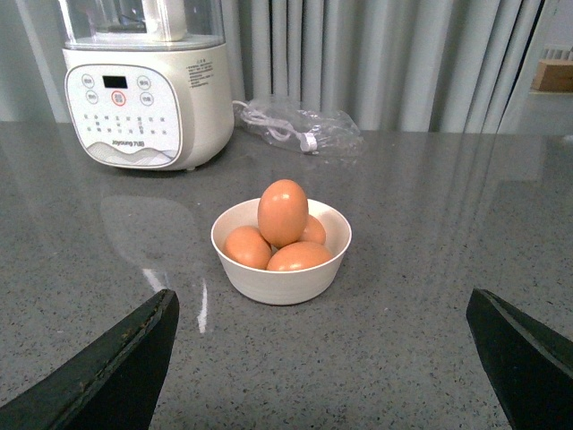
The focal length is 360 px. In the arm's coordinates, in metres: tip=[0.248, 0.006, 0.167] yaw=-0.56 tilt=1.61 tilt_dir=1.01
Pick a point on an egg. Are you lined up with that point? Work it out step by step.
Egg: pixel (283, 203)
Where the gripper would land if lowered straight down: below the image
Gap right in the image ≈ -0.012 m
Gap up in the image ≈ 0.180 m
Image right, in the arm's axes = (cos(yaw), sin(yaw)) = (cos(-0.56), sin(-0.56)) = (0.847, -0.531)
Image up, in the arm's axes = (-sin(yaw), cos(yaw)) = (0.531, 0.847)
Move = gap right · image right + gap up · image up = -0.012 · (0.847, -0.531) + 0.180 · (0.531, 0.847) = (0.085, 0.159) m
Goal = tip + move = (0.248, 0.006) + (0.085, 0.159) = (0.333, 0.165) m
Distance to move = √(0.085² + 0.159²) = 0.180 m
Lined up (within 0.02 m)? 0.180 ≥ 0.02, so no
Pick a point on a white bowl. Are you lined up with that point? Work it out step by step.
White bowl: pixel (267, 287)
Where the gripper would land if lowered straight down: below the image
Gap right in the image ≈ -0.026 m
Gap up in the image ≈ 0.139 m
Image right, in the arm's axes = (cos(yaw), sin(yaw)) = (cos(-0.56), sin(-0.56)) = (0.847, -0.531)
Image up, in the arm's axes = (-sin(yaw), cos(yaw)) = (0.531, 0.847)
Move = gap right · image right + gap up · image up = -0.026 · (0.847, -0.531) + 0.139 · (0.531, 0.847) = (0.052, 0.132) m
Goal = tip + move = (0.248, 0.006) + (0.052, 0.132) = (0.300, 0.138) m
Distance to move = √(0.052² + 0.132²) = 0.142 m
Lined up (within 0.02 m)? 0.142 ≥ 0.02, so no
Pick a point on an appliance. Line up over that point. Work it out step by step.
Appliance: pixel (148, 81)
Where the gripper would land if lowered straight down: below the image
Gap right in the image ≈ -0.177 m
Gap up in the image ≈ 0.376 m
Image right, in the arm's axes = (cos(yaw), sin(yaw)) = (cos(-0.56), sin(-0.56)) = (0.847, -0.531)
Image up, in the arm's axes = (-sin(yaw), cos(yaw)) = (0.531, 0.847)
Move = gap right · image right + gap up · image up = -0.177 · (0.847, -0.531) + 0.376 · (0.531, 0.847) = (0.050, 0.412) m
Goal = tip + move = (0.248, 0.006) + (0.050, 0.412) = (0.298, 0.418) m
Distance to move = √(0.050² + 0.412²) = 0.415 m
Already lined up (within 0.02 m)? 0.415 ≥ 0.02, so no
